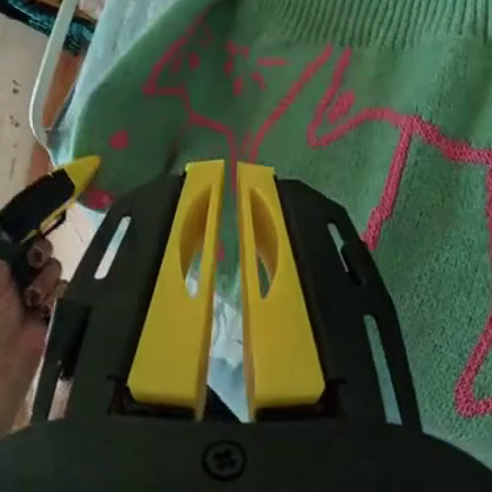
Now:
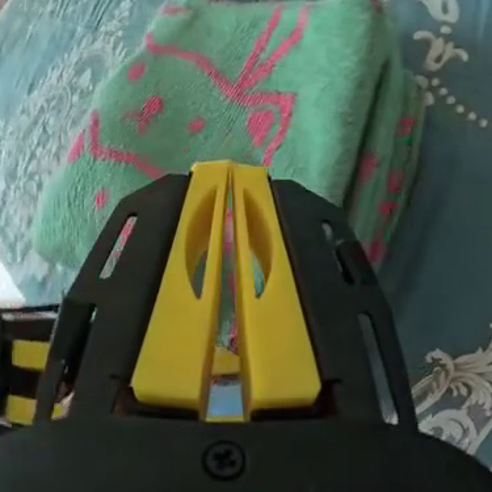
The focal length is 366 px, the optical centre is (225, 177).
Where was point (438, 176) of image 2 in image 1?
out of view
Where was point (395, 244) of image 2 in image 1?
out of view
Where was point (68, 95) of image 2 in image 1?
hidden
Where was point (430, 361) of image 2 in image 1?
out of view
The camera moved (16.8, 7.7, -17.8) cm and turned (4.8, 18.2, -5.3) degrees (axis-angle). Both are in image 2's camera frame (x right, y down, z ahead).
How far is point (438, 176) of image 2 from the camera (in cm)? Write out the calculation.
Match in image 1: out of view, so can't triangulate
Estimated depth ≈ 32.2 cm
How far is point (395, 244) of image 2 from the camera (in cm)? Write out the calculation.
Match in image 1: out of view, so can't triangulate
Estimated depth ≈ 32.5 cm
